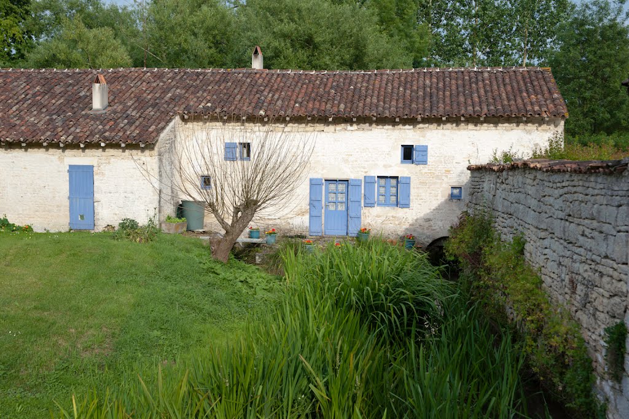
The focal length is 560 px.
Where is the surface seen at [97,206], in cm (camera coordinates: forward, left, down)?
(1459, 561, -9)

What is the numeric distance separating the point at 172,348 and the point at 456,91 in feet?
36.1

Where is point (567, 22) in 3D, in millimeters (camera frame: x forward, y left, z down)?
(31078, -13991, -10328)

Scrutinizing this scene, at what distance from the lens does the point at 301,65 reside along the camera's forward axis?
24047mm

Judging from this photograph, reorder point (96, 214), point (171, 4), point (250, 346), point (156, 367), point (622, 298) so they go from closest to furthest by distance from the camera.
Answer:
1. point (622, 298)
2. point (250, 346)
3. point (156, 367)
4. point (96, 214)
5. point (171, 4)

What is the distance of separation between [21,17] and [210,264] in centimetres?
2623

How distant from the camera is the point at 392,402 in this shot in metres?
4.95

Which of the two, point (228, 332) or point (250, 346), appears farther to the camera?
point (228, 332)

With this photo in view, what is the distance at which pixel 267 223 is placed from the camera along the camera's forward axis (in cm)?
1569

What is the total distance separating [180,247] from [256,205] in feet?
6.83

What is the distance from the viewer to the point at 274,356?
523cm

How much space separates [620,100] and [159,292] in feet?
92.0

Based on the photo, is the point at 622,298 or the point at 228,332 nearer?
the point at 622,298

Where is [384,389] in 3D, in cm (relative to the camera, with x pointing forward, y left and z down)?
(498, -62, 159)

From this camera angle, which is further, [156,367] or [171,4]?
[171,4]

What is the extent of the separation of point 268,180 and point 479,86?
7203mm

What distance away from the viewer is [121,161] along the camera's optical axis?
47.1 ft

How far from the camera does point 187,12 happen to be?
2770 centimetres

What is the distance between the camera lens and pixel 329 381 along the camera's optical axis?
4891mm

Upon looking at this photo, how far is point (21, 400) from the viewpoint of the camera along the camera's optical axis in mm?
6164

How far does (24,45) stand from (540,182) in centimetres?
3088

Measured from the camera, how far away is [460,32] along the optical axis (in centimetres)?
3641

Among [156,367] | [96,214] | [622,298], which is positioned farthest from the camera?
[96,214]
